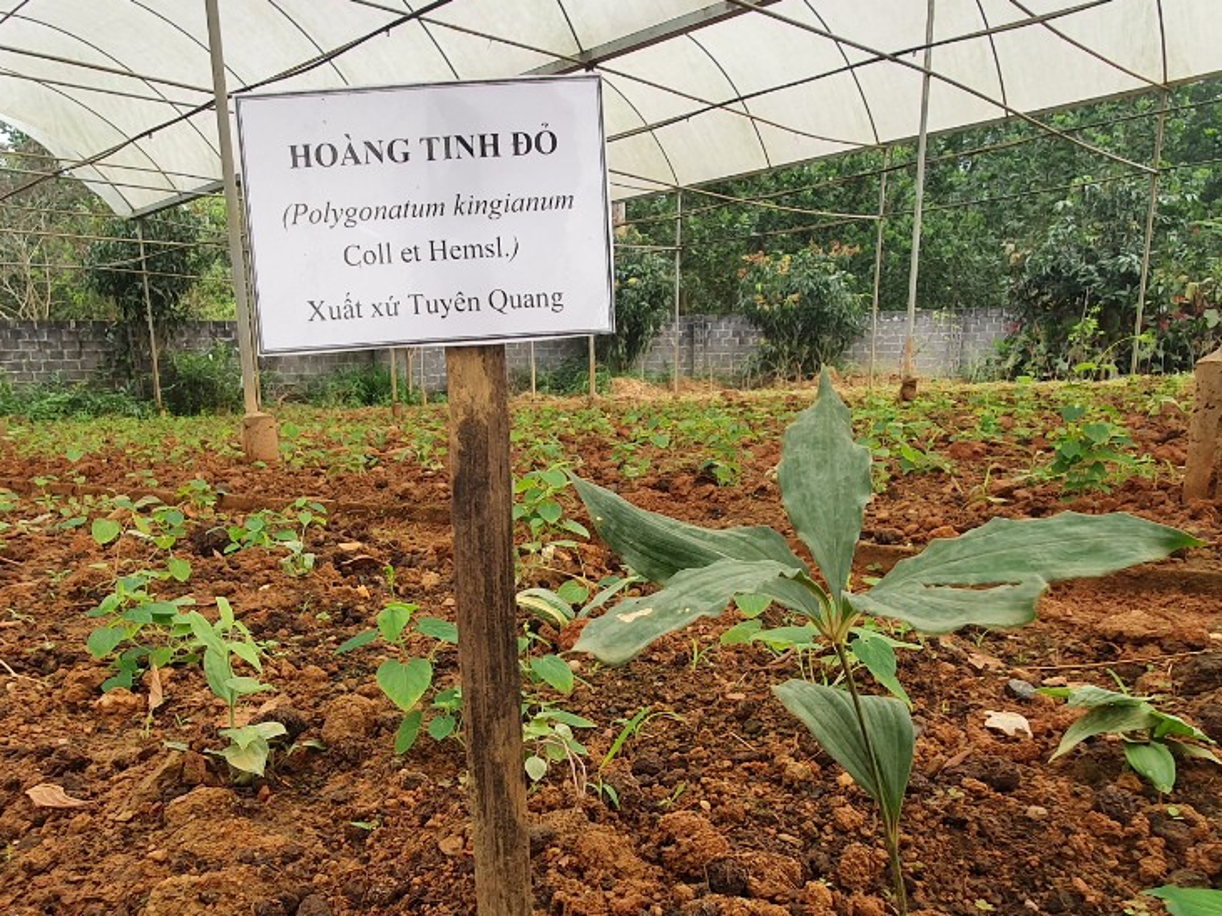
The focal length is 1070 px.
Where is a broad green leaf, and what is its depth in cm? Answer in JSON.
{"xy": [1010, 569], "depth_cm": 73.4}
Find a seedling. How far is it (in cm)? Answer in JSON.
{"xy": [840, 612], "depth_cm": 84.4}
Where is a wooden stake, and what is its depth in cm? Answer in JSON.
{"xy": [488, 649], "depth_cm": 94.6}
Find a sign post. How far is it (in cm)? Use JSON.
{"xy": [460, 283], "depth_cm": 88.4}
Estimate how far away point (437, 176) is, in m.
0.88
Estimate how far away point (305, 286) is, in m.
0.90
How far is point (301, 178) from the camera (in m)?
0.89
